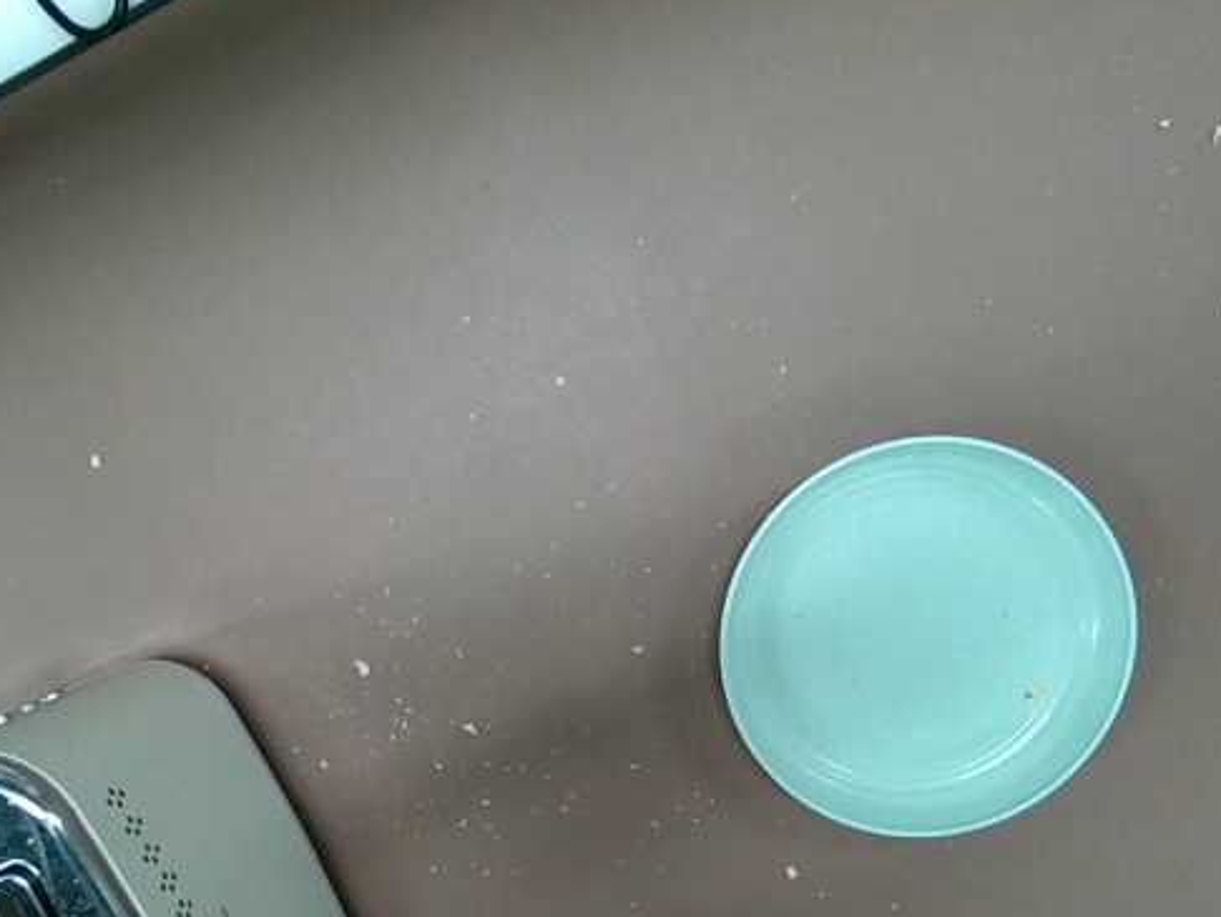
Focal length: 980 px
Input: Measured horizontally, which side edge of the photo is a longer distance from the toaster located at (116, 810): right or left?
Output: right
Input: Of two statements, 'the toaster located at (116, 810) is left of the centre' and 'the toaster located at (116, 810) is right of the centre', which is false, the first or the second?
Output: the second
